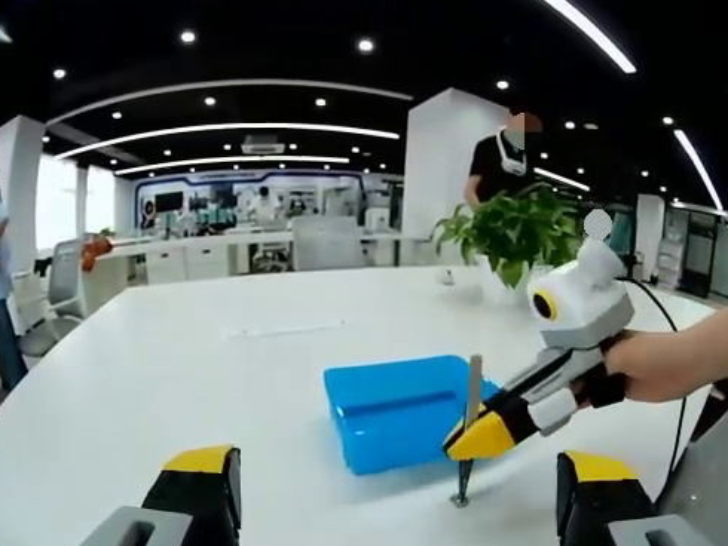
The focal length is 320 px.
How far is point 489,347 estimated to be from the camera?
0.513m

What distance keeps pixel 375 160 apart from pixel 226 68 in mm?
2911

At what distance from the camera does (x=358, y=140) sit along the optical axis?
4.972m

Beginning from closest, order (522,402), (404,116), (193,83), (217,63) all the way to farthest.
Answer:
(522,402)
(217,63)
(193,83)
(404,116)

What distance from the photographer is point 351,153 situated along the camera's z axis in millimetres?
4996

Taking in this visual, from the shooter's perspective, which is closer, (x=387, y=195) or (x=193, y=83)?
(x=193, y=83)

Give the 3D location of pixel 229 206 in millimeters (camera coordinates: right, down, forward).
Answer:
(-2312, -1154, 4945)

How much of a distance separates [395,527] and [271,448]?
5.78 inches

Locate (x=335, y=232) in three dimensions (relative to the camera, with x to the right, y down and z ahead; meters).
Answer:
(-0.183, -0.255, 1.946)

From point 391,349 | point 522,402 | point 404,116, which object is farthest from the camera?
point 404,116

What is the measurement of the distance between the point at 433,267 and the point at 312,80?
3237 millimetres

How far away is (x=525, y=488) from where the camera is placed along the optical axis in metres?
0.200

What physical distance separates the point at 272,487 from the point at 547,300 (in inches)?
10.85

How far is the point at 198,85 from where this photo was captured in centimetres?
298.9

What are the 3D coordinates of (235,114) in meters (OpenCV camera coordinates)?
(-2.085, -2.516, 4.222)

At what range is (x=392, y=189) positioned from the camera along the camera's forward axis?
5.076 meters

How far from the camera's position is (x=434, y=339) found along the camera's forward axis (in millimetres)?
554

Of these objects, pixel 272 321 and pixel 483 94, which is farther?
pixel 483 94

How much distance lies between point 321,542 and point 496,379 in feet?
1.088

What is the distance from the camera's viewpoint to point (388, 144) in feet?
16.423

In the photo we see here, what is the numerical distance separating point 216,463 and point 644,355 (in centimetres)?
26.1

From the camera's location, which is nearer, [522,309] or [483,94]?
[522,309]

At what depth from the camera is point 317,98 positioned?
3.965 meters
